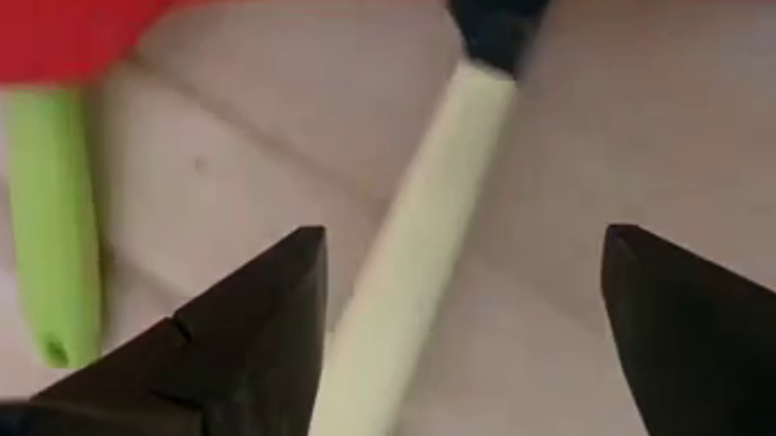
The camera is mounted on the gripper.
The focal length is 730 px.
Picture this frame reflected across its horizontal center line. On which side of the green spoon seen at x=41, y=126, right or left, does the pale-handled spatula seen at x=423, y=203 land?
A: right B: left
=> A
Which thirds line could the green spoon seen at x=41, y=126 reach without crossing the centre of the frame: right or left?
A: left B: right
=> A
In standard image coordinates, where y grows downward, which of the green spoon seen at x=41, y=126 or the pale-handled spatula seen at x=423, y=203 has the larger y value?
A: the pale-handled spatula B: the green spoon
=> A
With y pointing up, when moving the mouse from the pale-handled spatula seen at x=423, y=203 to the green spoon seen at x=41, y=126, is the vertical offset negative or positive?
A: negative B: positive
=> B
